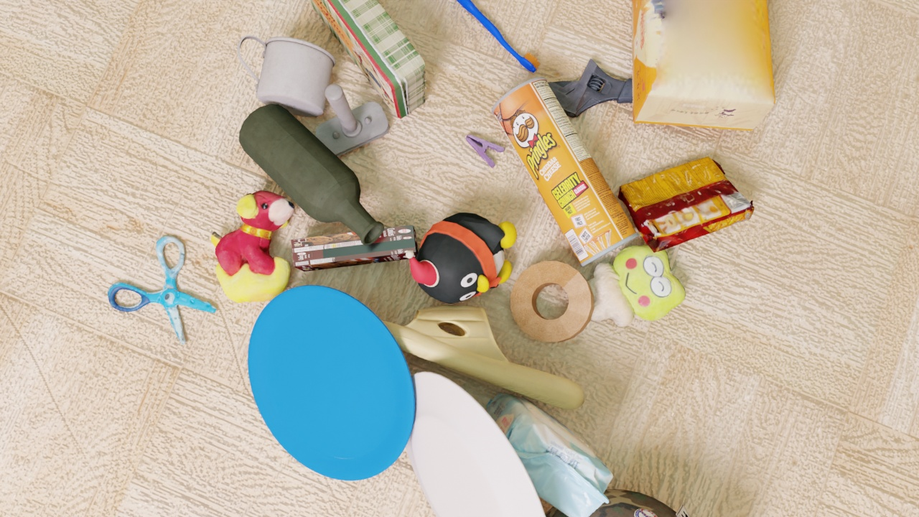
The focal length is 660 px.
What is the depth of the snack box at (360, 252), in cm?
77.8
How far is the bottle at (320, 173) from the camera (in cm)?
75.7
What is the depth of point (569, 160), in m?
0.737
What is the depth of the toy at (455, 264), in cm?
74.3
